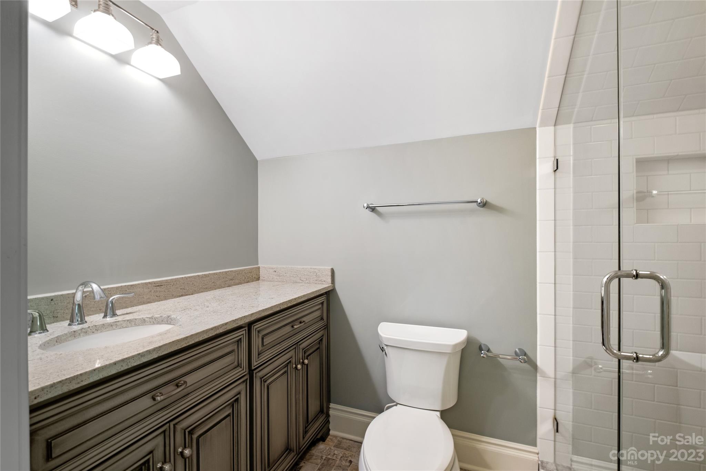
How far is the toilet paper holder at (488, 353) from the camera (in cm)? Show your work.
Endpoints: (478, 349), (526, 356)
Real size: about 24.2 cm
Size in the image = sqrt((526 - 478)^2 + (356 - 349)^2) = 49 px
Focal length: about 290 px
Depth = focal length * real size / size in the image = 290 * 24.2 / 49 = 143.2 cm
